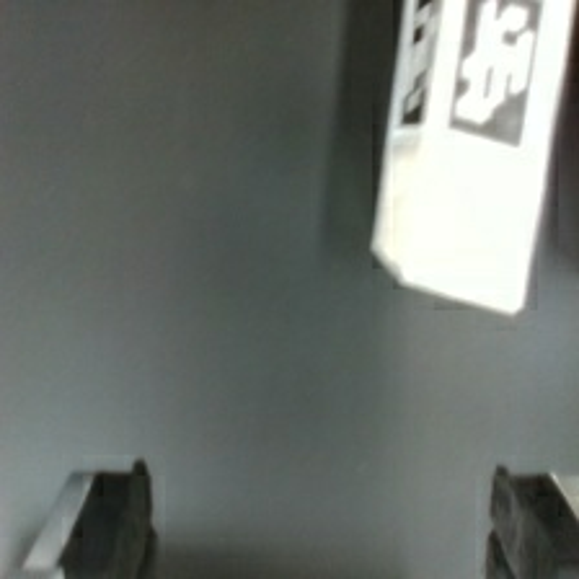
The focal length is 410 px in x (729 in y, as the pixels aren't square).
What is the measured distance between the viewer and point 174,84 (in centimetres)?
12.1

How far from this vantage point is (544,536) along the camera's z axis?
6.9cm

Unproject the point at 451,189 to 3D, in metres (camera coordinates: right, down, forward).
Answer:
(0.038, -0.013, 0.098)

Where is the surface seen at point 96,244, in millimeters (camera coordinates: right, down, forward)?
(-60, -7, 125)

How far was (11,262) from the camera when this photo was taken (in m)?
0.124

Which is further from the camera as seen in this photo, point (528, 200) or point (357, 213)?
point (357, 213)

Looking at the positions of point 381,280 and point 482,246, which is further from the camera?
point 381,280

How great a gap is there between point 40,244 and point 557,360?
0.551ft

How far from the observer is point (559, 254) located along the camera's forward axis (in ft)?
0.442

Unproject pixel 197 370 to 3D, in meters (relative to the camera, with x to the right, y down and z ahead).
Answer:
(-0.031, 0.016, 0.132)

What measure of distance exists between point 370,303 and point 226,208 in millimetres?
50

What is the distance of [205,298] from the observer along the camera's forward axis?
0.424 ft

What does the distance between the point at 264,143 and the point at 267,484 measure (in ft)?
0.208

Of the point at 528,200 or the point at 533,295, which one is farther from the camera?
the point at 533,295

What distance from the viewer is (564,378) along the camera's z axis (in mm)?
140

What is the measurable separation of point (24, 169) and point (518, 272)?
0.451 ft

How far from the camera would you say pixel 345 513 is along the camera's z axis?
14.0 centimetres

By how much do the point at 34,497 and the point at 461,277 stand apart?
13.2 centimetres

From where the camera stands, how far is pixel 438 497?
0.142 metres

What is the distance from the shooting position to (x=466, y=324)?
0.445 ft
